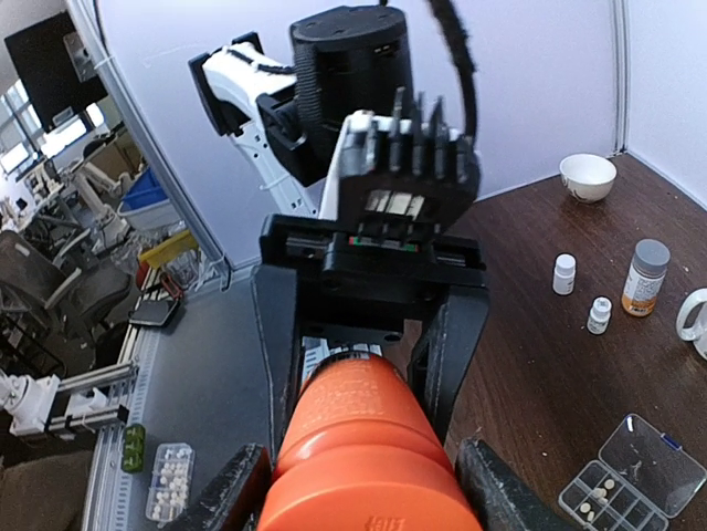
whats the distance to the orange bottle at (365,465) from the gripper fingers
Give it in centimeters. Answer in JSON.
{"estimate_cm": 2.9}
